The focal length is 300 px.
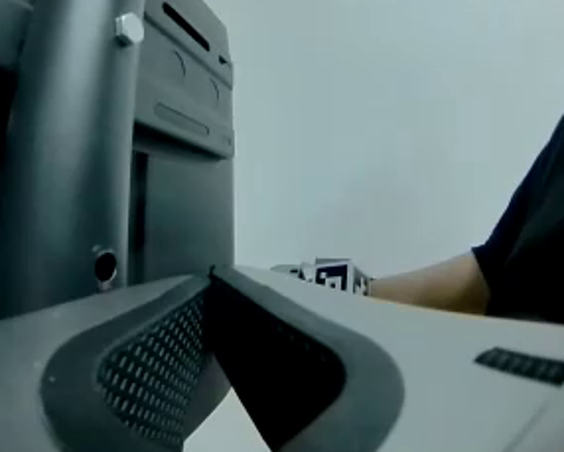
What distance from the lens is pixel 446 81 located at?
68.8 cm

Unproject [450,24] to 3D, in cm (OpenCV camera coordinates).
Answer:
(48.5, -48.9, 64.9)

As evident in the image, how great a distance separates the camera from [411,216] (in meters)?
0.78

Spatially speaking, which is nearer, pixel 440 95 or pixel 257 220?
pixel 440 95

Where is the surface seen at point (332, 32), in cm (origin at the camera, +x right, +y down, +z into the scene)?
(16.7, -52.8, 72.8)

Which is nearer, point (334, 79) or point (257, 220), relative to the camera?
point (334, 79)

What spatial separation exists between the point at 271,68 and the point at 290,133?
0.21 metres

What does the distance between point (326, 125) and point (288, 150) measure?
0.414 feet

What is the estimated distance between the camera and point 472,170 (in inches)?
28.35

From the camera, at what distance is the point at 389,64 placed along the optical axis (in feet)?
2.34

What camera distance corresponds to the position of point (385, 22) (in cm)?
68.8

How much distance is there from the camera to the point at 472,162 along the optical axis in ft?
2.35

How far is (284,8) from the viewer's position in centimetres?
74.0

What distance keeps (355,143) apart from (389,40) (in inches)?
11.72

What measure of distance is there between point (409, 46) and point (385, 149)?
0.934 feet

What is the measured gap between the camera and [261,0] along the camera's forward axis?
2.461 ft
